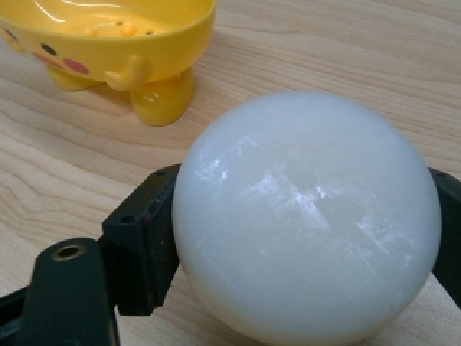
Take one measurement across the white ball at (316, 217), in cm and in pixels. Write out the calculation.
Physical size ≈ 6.2 cm
Edge pixels: (173, 217), (440, 217)
Size in pixels = 440 − 173 = 267 px
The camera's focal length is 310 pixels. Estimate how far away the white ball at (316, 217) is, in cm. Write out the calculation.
Distance = focal length × physical size ÷ size in pixels = 310 × 6.2 ÷ 267 = 7.2 cm
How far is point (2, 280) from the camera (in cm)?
12.6
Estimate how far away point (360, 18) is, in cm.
21.3
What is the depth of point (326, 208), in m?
0.066
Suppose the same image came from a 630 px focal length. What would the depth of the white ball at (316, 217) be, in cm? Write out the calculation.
Distance = focal length × physical size ÷ size in pixels = 630 × 6.2 ÷ 267 = 14.6 cm
